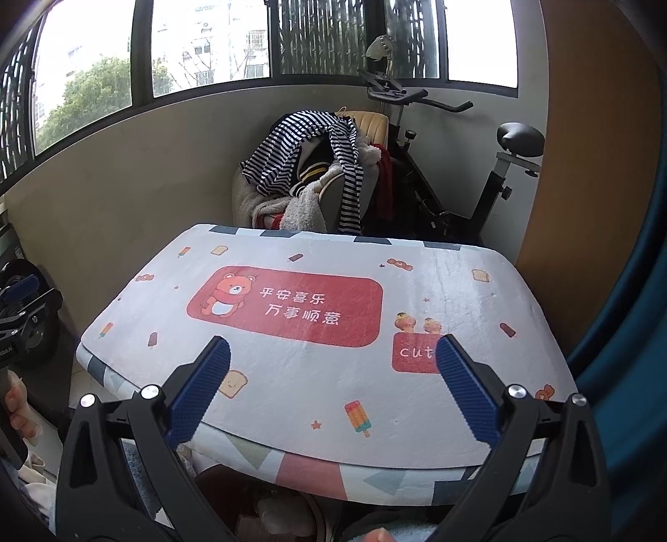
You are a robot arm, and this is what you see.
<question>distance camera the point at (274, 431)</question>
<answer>around 0.293 metres</answer>
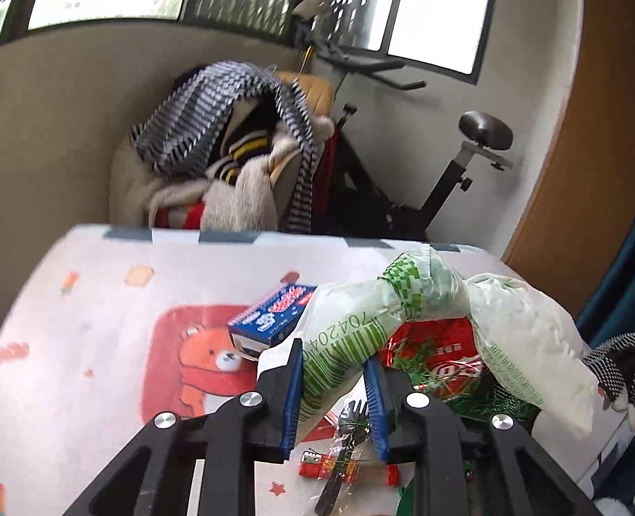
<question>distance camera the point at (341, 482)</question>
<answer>around 0.179 metres</answer>
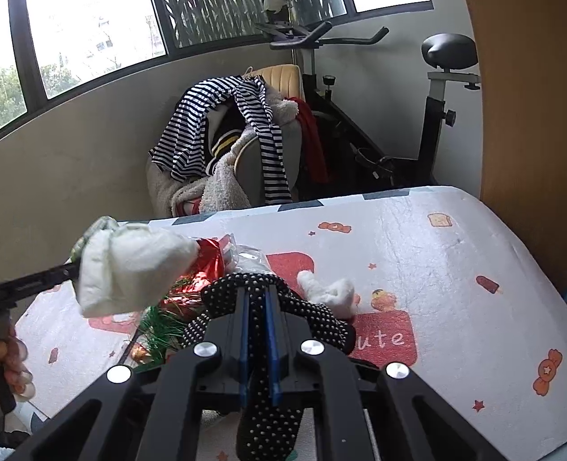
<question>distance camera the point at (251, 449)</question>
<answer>around 0.083 metres</answer>
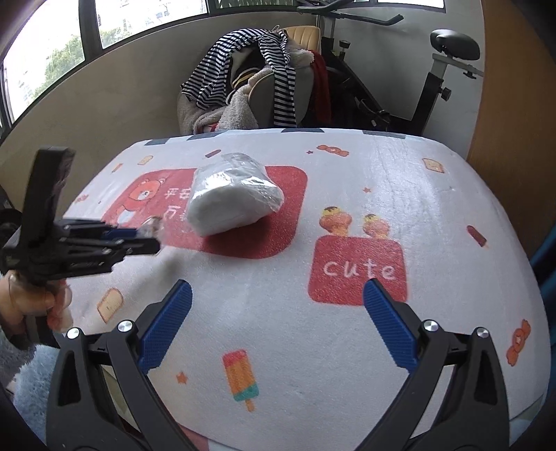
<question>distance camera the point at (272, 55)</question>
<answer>around 0.562 metres</answer>
